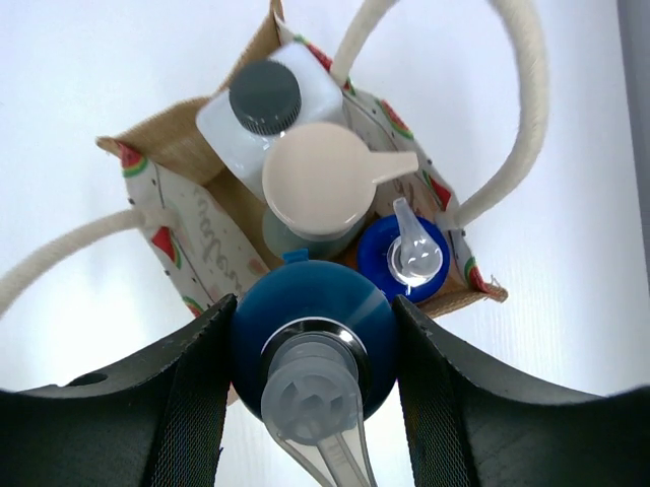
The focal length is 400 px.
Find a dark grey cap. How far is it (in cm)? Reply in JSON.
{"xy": [266, 98], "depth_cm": 19.4}
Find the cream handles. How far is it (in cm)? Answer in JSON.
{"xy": [533, 112], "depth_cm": 13.7}
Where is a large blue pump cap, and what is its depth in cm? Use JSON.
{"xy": [305, 299], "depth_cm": 11.9}
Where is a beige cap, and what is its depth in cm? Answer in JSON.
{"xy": [321, 181], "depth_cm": 16.6}
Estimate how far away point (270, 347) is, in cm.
11.1
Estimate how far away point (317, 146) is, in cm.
16.7
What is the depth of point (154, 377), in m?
0.074
